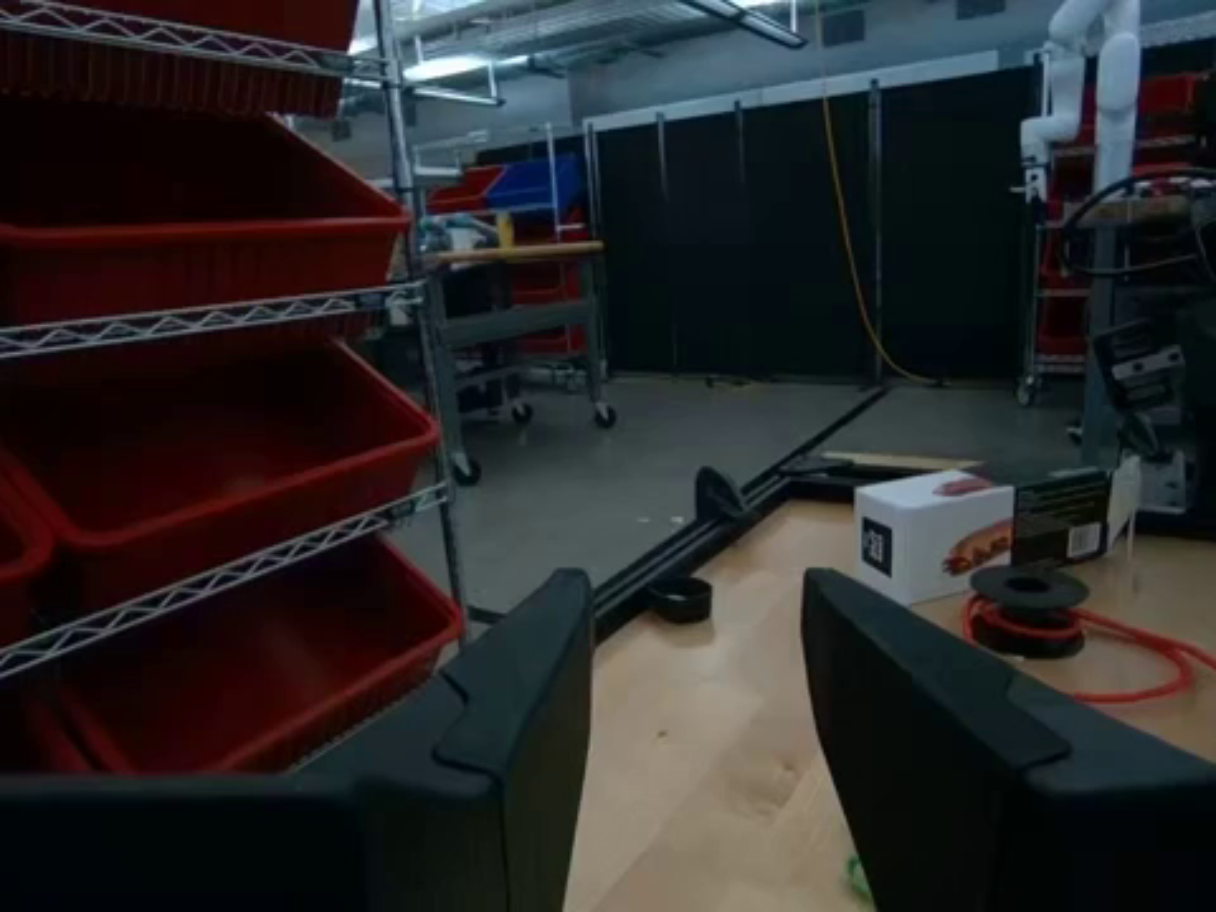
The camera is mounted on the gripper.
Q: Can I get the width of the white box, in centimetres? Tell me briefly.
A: It measures about 10.6 centimetres.
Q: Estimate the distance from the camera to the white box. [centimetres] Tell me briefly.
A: Roughly 55.7 centimetres from the viewpoint.
